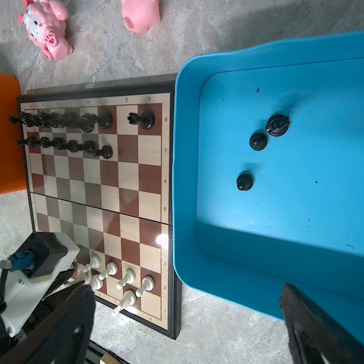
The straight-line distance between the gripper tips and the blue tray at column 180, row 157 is 11.0 cm.
